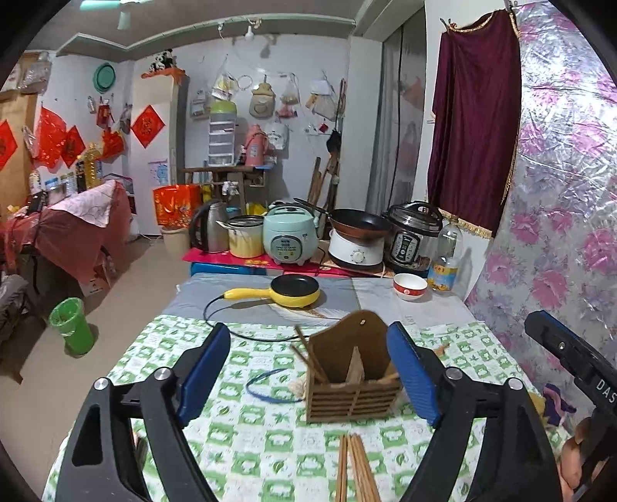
Quick one: depth of the yellow electric pan at column 295, row 292? Round it. Don't use digits.

sixty-nine centimetres

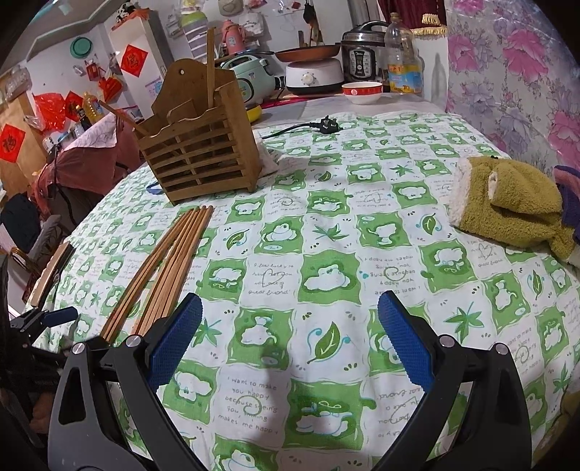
Quick one: depth of the slatted wooden holder at column 198, row 159? Round it. Don't use digits.

twenty-six centimetres

